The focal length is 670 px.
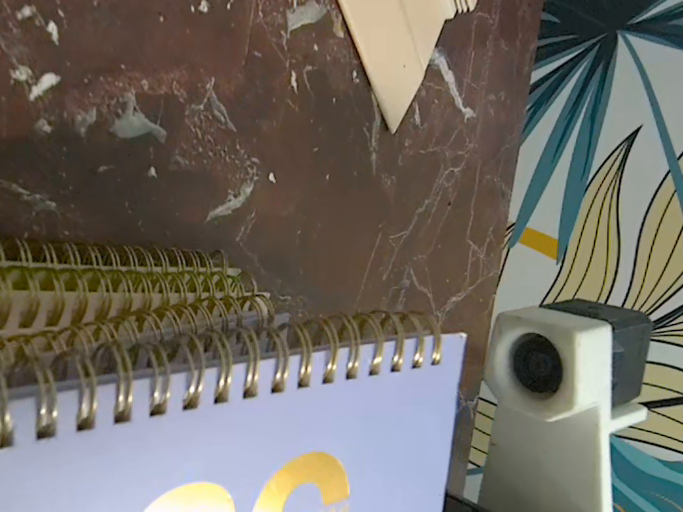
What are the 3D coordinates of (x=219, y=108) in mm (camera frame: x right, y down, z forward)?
(-49, -52, 261)

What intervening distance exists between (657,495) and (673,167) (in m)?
0.264

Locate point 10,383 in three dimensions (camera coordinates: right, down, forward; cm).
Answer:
(-6.2, 2.2, 11.4)

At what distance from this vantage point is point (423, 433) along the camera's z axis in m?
0.204

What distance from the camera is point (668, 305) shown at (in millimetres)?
643

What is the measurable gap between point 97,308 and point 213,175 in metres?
0.097

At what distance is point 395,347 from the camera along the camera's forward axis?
0.622 ft

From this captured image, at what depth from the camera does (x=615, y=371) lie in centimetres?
24.4

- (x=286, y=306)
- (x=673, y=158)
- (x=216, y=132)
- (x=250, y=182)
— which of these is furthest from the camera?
(x=673, y=158)

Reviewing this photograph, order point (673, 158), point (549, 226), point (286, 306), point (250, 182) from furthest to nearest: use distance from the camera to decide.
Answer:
point (549, 226) → point (673, 158) → point (286, 306) → point (250, 182)

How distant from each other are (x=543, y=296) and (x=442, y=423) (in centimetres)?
50.2

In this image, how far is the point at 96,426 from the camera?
0.123 meters

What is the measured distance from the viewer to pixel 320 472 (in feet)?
0.568

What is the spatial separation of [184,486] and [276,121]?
0.610ft

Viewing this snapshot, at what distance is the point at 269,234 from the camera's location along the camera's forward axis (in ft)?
0.987

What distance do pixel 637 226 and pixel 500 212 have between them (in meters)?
0.133

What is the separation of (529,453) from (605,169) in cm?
46.3

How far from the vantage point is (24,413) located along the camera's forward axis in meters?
0.112

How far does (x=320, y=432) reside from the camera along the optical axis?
0.561ft

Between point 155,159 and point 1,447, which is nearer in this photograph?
point 1,447

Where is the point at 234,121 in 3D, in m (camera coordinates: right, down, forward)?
(-0.044, -0.049, 0.270)

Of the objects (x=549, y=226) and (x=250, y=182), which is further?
(x=549, y=226)

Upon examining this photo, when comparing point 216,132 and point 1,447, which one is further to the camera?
point 216,132
